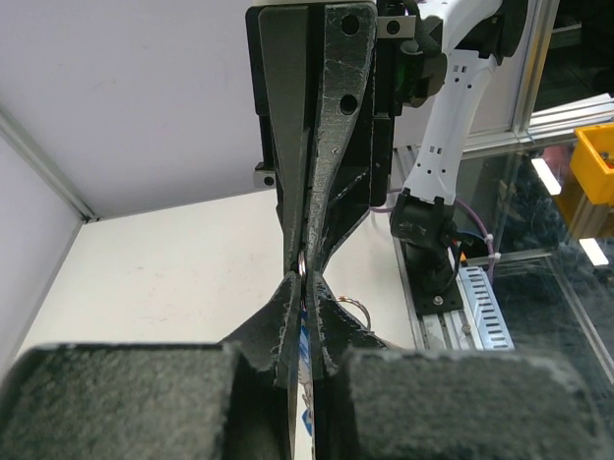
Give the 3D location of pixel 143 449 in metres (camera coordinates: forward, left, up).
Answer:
(0.029, 0.013, -0.017)

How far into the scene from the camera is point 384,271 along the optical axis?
2.081ft

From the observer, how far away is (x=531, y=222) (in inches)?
25.04

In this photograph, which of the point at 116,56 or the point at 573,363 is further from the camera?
the point at 116,56

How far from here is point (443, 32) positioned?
332mm

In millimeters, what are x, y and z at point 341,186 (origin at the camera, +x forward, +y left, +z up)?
(187, -17, 21)

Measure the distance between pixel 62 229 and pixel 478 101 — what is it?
2.931ft

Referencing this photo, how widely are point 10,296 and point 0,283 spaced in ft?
0.103

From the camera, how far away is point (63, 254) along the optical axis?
2.825 feet

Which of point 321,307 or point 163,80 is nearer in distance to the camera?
point 321,307

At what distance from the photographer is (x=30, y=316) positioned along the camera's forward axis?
750 millimetres

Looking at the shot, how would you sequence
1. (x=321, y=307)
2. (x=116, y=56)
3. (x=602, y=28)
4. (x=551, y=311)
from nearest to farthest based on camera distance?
(x=321, y=307) → (x=551, y=311) → (x=116, y=56) → (x=602, y=28)

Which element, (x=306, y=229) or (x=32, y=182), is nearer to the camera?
(x=306, y=229)

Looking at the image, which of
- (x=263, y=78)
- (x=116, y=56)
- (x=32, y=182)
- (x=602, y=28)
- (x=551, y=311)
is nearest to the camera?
(x=263, y=78)

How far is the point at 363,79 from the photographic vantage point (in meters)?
0.163

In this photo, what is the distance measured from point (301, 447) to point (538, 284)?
572mm

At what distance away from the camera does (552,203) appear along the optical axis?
65.1 centimetres

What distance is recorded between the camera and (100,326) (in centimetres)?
69.2

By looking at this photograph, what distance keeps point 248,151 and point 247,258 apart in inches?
9.35

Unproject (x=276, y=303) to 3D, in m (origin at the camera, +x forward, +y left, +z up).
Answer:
(0.109, 0.009, -0.021)

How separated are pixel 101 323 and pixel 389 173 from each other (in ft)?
2.214

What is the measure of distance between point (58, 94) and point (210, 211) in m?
0.358

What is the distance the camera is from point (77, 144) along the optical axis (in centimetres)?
81.1
